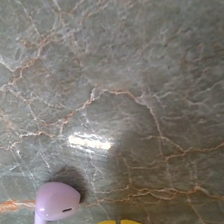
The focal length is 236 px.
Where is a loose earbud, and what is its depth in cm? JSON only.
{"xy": [56, 202], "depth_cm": 8.6}
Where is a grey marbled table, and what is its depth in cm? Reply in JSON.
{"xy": [194, 90], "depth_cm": 6.2}
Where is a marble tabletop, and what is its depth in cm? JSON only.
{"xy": [87, 141], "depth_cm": 8.1}
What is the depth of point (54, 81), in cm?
7.6
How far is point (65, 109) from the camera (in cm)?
7.9
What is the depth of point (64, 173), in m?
0.091
